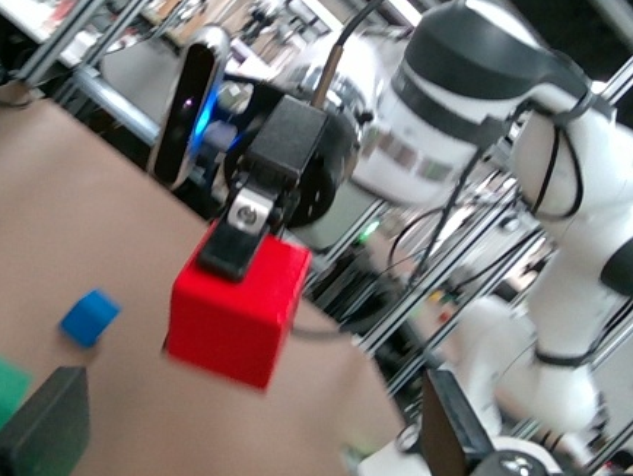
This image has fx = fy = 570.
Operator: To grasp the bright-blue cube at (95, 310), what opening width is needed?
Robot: Approximately 1.9 inches.
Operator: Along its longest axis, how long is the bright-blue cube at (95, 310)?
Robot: Approximately 2.7 inches.
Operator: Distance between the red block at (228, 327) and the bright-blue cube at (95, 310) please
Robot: Approximately 19.7 inches.
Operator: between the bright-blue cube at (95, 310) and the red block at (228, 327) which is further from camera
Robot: The bright-blue cube.
